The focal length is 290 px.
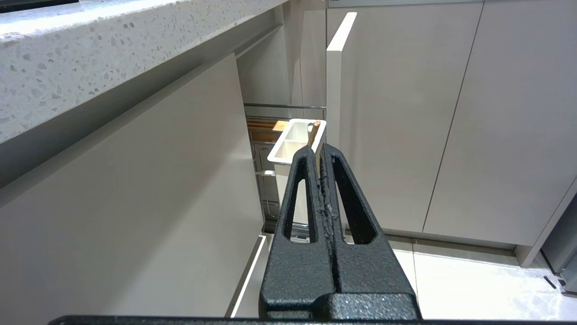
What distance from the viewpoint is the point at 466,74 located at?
0.648 metres

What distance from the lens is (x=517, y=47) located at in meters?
0.594

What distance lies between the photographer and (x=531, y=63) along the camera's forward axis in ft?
1.985

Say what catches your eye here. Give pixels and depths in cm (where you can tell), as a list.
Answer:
- plain double cabinet doors (451, 113): 70.8 cm
- pull-out dish rack (270, 180)
- speckled countertop (68, 59)

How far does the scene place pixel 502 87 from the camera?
0.646 m

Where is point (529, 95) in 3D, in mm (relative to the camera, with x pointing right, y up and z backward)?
(545, 159, -642)

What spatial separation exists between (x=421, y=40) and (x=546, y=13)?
21.9 centimetres

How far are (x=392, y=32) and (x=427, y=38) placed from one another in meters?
0.076

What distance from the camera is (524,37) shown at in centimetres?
58.1

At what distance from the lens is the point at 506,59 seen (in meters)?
0.612

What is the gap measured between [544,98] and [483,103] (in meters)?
0.118

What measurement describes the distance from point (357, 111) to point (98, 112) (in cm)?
64.5

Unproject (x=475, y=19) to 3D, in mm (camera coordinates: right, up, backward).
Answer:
(386, 300, -584)

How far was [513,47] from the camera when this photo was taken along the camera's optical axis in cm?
59.6

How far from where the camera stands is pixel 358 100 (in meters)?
0.751
